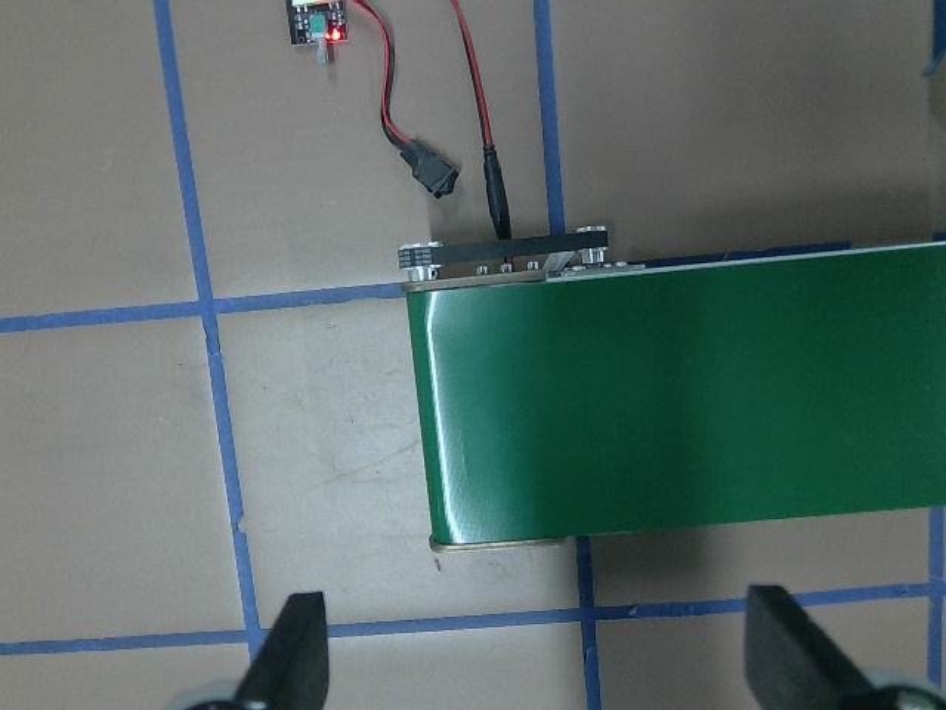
What is the depth gap between the gripper fingertips and the small circuit board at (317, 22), along the approach direction only? (in cm) Number only. Answer: 28.9
Give me the in-plane correction for aiming the gripper at the small circuit board. (in cm) Number only. Positive means right and down. Answer: (-11.3, -23.3)
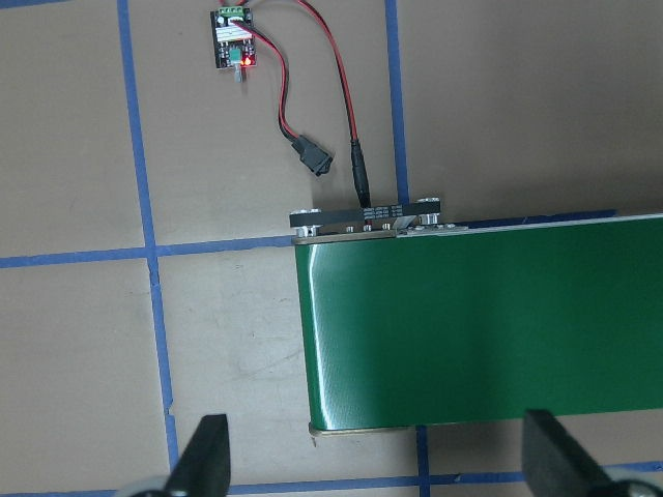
What is the depth gap between the gripper fingertips and the small circuit board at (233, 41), along the approach direction only? (in cm) Number only. Answer: 28.6
Give me the in-plane correction for aiming the gripper at the small circuit board. (in cm) Number only. Positive means right and down. Answer: (-10.3, -21.0)
